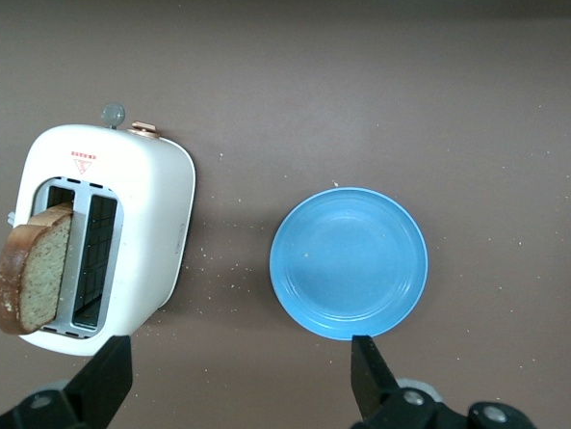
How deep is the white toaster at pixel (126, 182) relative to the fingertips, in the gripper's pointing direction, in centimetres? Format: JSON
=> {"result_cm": 18.0}
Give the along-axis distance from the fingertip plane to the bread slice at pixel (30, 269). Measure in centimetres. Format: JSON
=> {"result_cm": 13.3}
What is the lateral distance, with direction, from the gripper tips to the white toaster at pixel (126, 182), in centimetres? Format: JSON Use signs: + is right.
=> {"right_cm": -11.7}
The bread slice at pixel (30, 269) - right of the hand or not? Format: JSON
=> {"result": false}
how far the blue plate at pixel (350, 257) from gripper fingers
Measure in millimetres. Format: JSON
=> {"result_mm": 347}
